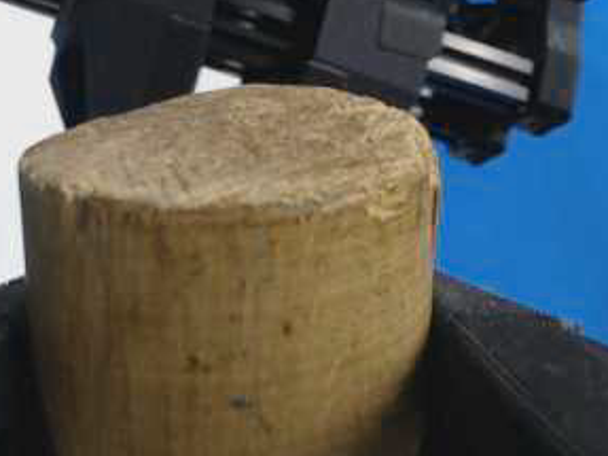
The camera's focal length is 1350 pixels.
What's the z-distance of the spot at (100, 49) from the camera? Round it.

Somewhere near 23 cm.

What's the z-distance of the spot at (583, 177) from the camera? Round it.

Somewhere near 53 cm.

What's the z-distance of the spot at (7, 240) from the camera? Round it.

Somewhere near 47 cm.

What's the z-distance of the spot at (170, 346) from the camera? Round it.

Somewhere near 12 cm.

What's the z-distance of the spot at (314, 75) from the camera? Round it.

Somewhere near 24 cm.

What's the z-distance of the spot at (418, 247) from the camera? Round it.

Somewhere near 12 cm.

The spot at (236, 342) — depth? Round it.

About 12 cm.

